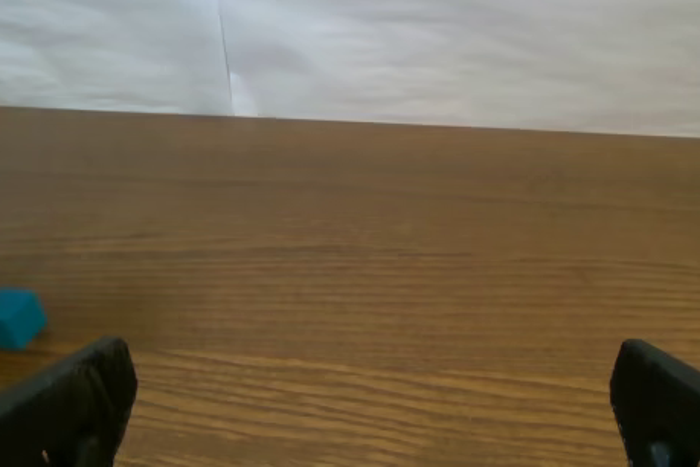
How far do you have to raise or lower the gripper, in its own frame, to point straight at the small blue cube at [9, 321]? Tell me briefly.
You'd move 13.9 cm down.

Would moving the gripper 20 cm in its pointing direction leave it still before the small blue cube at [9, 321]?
No

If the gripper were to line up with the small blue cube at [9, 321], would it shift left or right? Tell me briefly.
Left, that's it.

